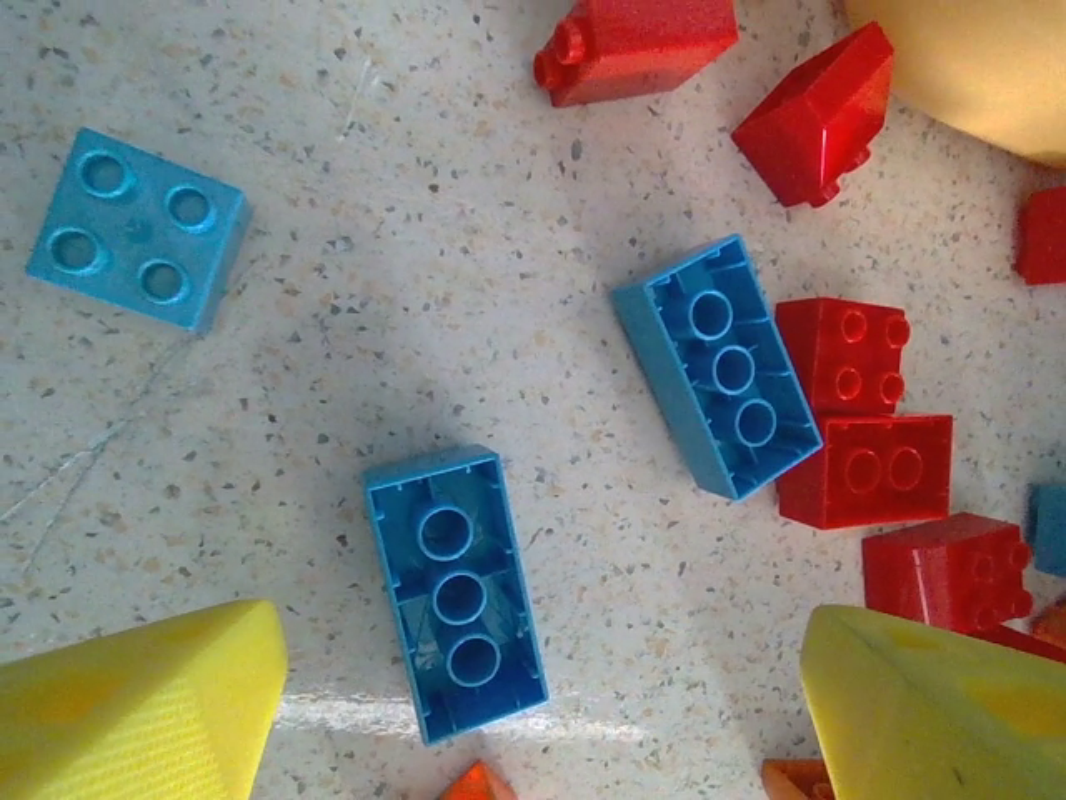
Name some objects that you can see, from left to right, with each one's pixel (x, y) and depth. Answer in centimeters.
1. blue toy brick: [129, 227], 12.8 cm
2. blue toy brick: [442, 524], 15.7 cm
3. red toy brick: [603, 50], 14.5 cm
4. blue toy brick: [705, 339], 16.7 cm
5. red toy brick: [818, 124], 16.5 cm
6. red toy brick: [845, 354], 18.3 cm
7. red toy brick: [868, 470], 18.8 cm
8. red toy brick: [961, 572], 20.4 cm
9. beige rounded object: [993, 72], 16.9 cm
10. red toy brick: [1041, 255], 21.8 cm
11. blue toy brick: [1046, 522], 23.1 cm
12. orange toy brick: [1050, 625], 23.6 cm

